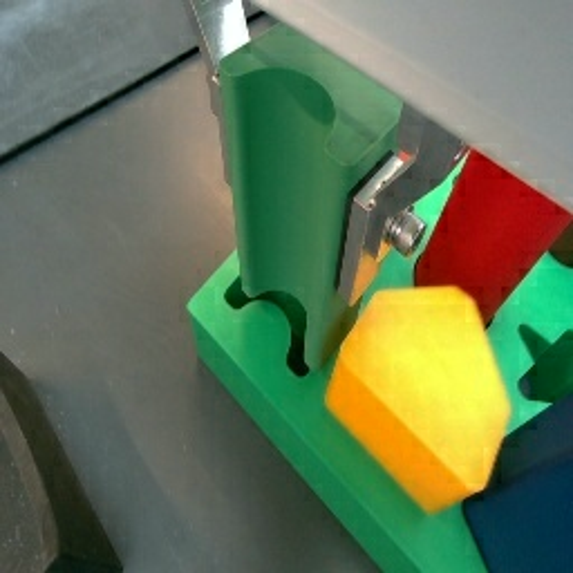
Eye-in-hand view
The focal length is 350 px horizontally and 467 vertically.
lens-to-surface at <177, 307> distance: 264 millimetres.
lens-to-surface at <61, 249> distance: 281 millimetres.
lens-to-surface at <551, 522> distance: 120 millimetres.
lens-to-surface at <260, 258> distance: 182 millimetres.
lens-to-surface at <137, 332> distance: 254 millimetres.
